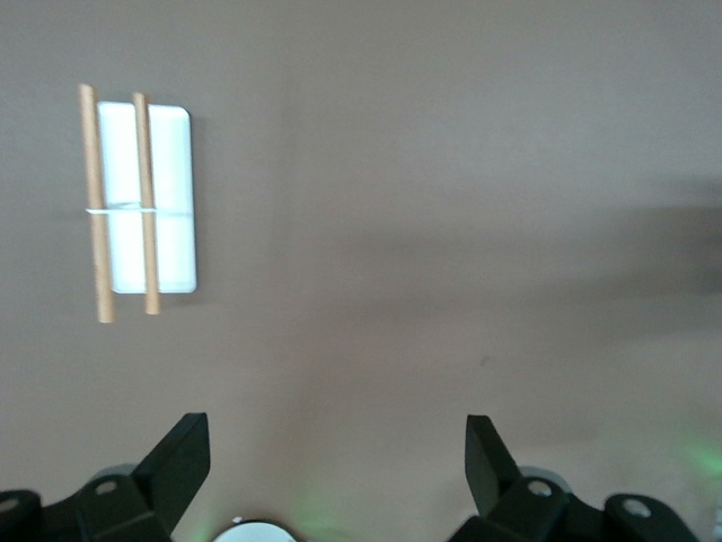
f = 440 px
point x=40, y=121 distance from viewpoint: 21.0 inches
point x=79, y=71 observed depth: 20.9 inches
camera-to-point x=378, y=305 distance: 26.2 inches
deeper object, point x=446, y=504 vs point x=76, y=78: point x=446, y=504
Euclidean distance point x=446, y=504 to point x=79, y=71: 33.4 inches
point x=245, y=317 depth from viewpoint: 24.8 inches
range to point x=33, y=63: 20.5 inches
